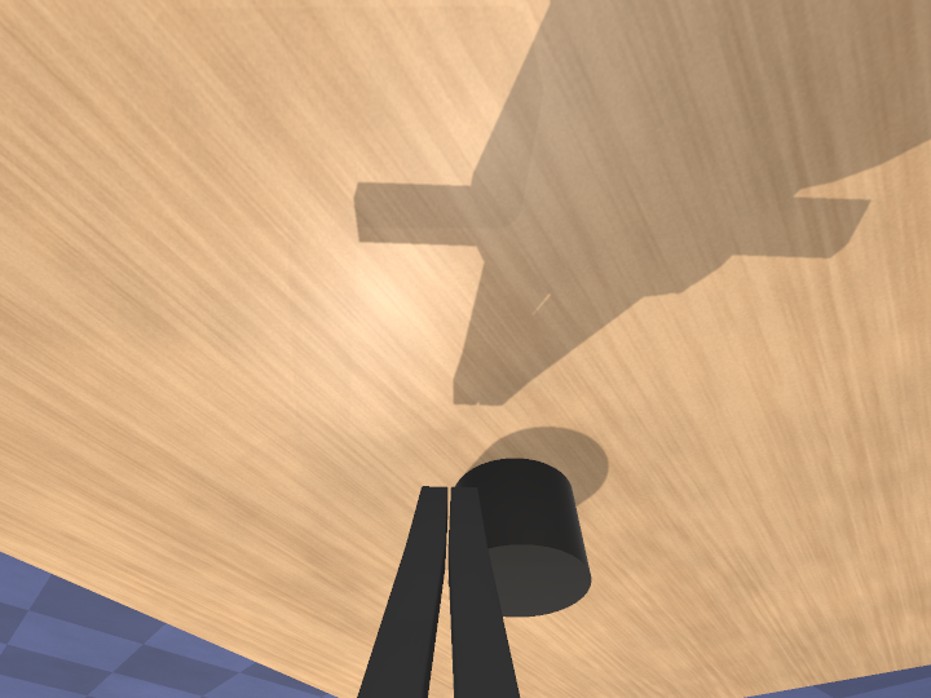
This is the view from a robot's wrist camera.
The lateral correction needed for the cylinder at [530, 535] is to the right.
From the lens, the point at [277, 115] is about 3 in away.
The forward offset of the point at [648, 272] from the gripper's fingertips along the gripper's pointing direction is 1 in.
Relative to the end effector, the point at [277, 115] falls on the left.
The gap from the gripper tips to the point at [360, 670] is around 8 in.
